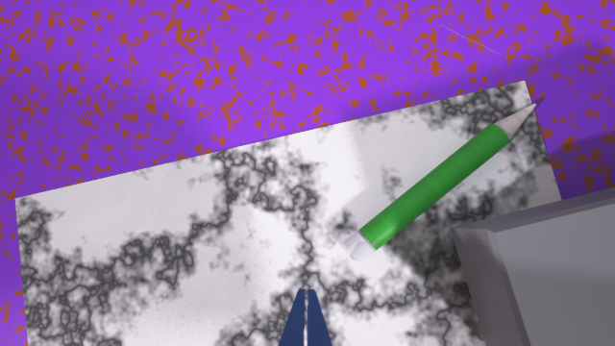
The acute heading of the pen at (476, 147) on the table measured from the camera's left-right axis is 39 deg.
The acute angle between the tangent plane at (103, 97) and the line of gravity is 90 deg.
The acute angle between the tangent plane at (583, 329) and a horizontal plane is 0 deg.
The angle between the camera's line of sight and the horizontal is 80 deg.
